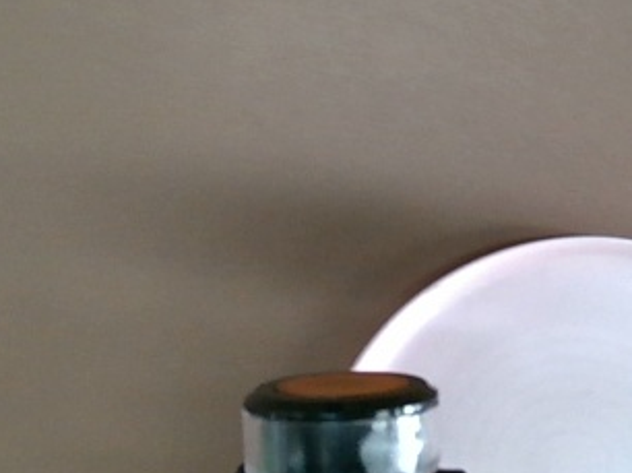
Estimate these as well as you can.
Estimate the camera's range to the point at (129, 19).
Options: 286 mm | 582 mm | 141 mm | 1181 mm
286 mm
how far away is the point at (550, 83) from the camera in this shot
Options: 477 mm | 273 mm
273 mm
Depth of the point at (89, 418) from the viewer?
Options: 643 mm | 311 mm | 1328 mm
311 mm
Depth ordering question: the point at (283, 403) in front of the point at (114, 100) relative to the camera?
Options: No | Yes
Yes
From this vantage point, how far off is the point at (498, 438)?
Options: 153 mm | 981 mm | 285 mm | 529 mm
285 mm
Quick one: depth of the point at (585, 286)?
Options: 829 mm | 271 mm | 393 mm | 571 mm
271 mm
Please determine how far apart the point at (129, 19) and the point at (89, 418) are.
Options: 218 mm | 323 mm | 147 mm | 99 mm
147 mm
